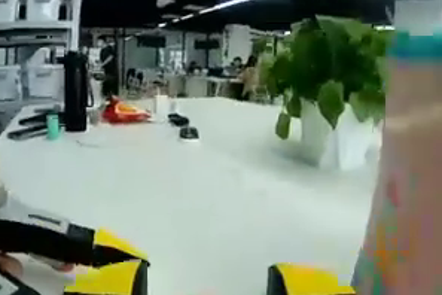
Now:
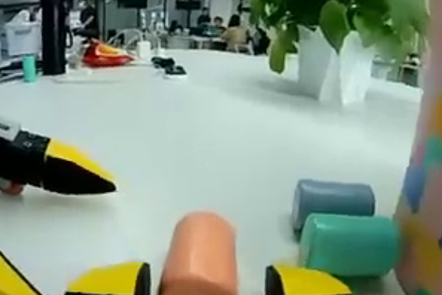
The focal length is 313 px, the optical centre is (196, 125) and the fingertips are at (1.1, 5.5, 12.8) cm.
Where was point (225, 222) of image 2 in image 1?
out of view
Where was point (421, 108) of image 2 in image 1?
[369, 223]
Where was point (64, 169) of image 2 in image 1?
[110, 253]
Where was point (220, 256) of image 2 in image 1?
out of view
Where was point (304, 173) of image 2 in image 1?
[289, 250]
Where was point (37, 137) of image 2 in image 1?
[85, 229]
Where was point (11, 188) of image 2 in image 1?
[63, 267]
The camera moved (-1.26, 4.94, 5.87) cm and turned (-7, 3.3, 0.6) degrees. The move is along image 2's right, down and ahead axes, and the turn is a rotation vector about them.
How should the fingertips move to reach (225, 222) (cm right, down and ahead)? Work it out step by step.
Match in image 1: out of view, so can't triangulate
Depth by eye ≈ 13.4 cm
Right of the camera ≈ 1.3 cm
Down from the camera ≈ 4.3 cm
Offset = (right, down, depth) − fingertips = (1.3, 4.3, 13.4) − (1.1, 5.5, 12.8) = (0.2, -1.2, 0.6) cm
Would the fingertips close on that exact spot? maybe
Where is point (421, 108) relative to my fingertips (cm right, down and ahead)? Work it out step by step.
Match in image 1: (369, 223)
Lens distortion: too large to triangulate
Depth by eye ≈ 13.4 cm
Right of the camera ≈ 11.9 cm
Down from the camera ≈ -0.9 cm
Offset = (right, down, depth) − fingertips = (11.9, -0.9, 13.4) − (1.1, 5.5, 12.8) = (10.8, -6.4, 0.6) cm
Would the fingertips close on that exact spot? no
